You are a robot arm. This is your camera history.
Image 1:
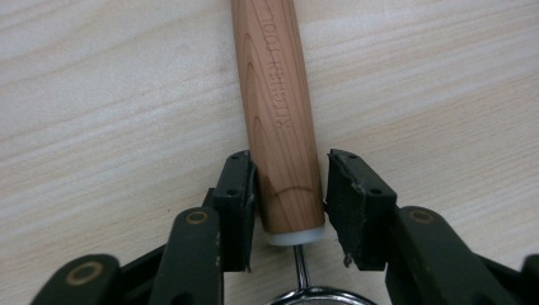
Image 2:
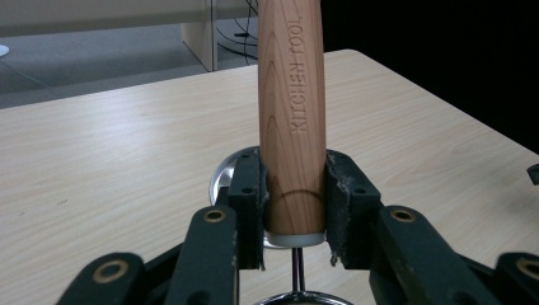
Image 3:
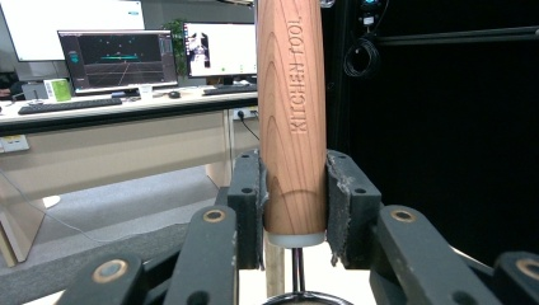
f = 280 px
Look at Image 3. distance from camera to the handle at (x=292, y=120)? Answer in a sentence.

From the lens, the handle at (x=292, y=120) is about 95 mm away.

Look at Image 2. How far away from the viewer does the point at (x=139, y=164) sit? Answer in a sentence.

The camera is separated from the point at (x=139, y=164) by 323 mm.

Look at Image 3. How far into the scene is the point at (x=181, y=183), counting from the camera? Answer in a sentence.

The camera's distance to the point at (x=181, y=183) comes out to 2225 mm.

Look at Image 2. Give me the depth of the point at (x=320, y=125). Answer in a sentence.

Measured from the camera, the point at (x=320, y=125) is 98 mm away.

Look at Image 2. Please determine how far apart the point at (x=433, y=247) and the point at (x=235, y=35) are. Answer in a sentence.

In the real scene, the point at (x=433, y=247) and the point at (x=235, y=35) are separated by 2628 mm, point to point.

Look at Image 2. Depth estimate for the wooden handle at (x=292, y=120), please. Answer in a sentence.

The distance from the camera to the wooden handle at (x=292, y=120) is 95 mm.

